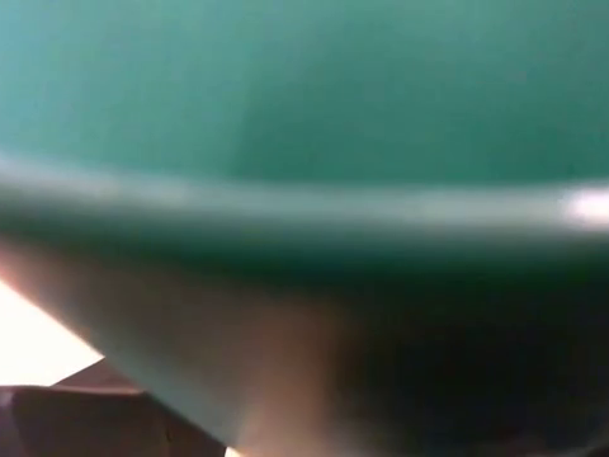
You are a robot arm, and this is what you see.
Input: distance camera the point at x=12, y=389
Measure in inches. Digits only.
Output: 1.5
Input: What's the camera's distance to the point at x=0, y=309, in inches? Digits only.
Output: 6.1
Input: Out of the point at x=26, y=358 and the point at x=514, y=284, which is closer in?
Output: point at x=514, y=284
